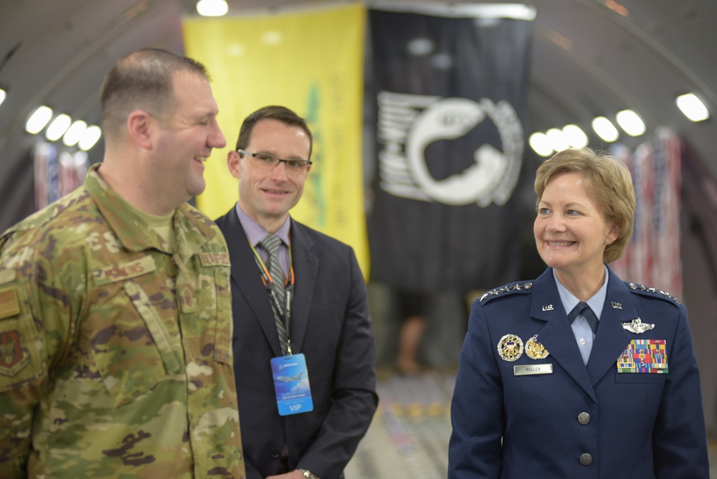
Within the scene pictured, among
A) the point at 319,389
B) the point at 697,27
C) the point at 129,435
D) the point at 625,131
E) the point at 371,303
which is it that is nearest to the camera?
the point at 129,435

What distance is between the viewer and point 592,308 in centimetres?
253

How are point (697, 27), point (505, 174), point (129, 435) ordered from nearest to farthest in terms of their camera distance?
point (129, 435) → point (697, 27) → point (505, 174)

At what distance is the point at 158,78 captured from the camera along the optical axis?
6.36ft

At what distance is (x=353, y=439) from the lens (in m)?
2.81

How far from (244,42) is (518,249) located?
315cm

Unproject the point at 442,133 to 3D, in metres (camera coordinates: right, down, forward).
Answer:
(0.78, -0.98, 7.16)

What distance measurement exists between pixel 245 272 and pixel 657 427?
145 cm

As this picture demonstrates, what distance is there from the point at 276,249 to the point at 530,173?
10.6m

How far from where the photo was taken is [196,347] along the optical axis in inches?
79.4

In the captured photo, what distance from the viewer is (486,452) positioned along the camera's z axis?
2420 millimetres

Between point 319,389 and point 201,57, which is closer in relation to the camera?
point 319,389

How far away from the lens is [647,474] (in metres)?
2.37

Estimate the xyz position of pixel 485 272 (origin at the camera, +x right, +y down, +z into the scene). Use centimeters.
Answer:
(120, 31, 731)

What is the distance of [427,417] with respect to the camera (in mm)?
8219

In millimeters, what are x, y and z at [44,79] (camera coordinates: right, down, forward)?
(-2970, -1510, 7344)

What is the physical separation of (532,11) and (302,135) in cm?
487

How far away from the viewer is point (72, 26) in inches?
271

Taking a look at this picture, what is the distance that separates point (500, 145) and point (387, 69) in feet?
4.12

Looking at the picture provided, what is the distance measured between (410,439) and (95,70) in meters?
5.09

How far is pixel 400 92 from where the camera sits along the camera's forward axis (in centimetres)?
716

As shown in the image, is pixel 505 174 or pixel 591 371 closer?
pixel 591 371

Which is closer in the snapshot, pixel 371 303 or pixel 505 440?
pixel 505 440
